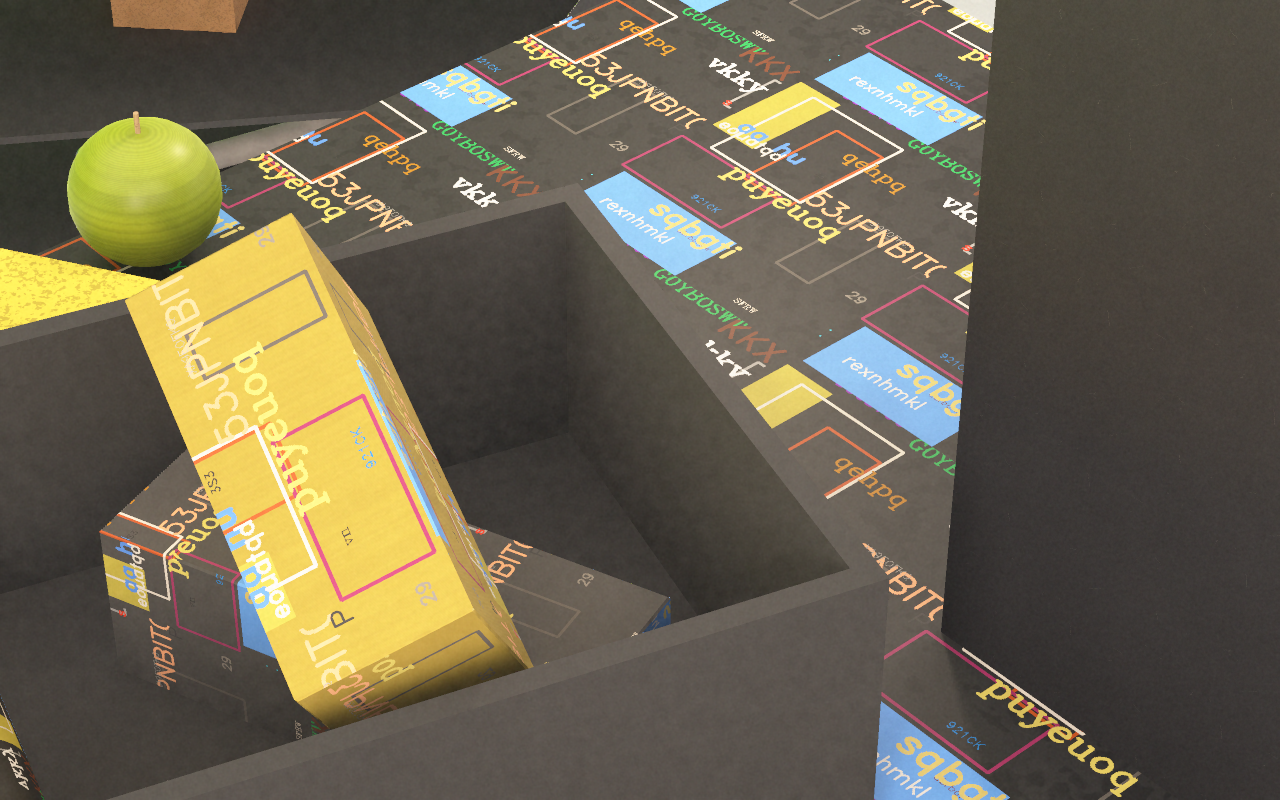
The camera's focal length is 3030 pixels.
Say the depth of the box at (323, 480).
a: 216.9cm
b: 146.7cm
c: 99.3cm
c
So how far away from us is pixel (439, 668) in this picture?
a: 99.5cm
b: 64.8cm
a
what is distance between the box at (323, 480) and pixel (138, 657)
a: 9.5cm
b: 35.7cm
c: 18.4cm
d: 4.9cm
c
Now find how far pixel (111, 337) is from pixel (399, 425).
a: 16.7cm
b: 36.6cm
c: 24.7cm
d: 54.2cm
a
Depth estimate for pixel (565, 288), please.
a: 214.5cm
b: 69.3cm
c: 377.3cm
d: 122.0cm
d
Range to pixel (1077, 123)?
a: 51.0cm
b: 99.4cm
b
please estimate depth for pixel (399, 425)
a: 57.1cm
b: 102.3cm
b
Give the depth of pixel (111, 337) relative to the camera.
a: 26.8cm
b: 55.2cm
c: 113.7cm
c
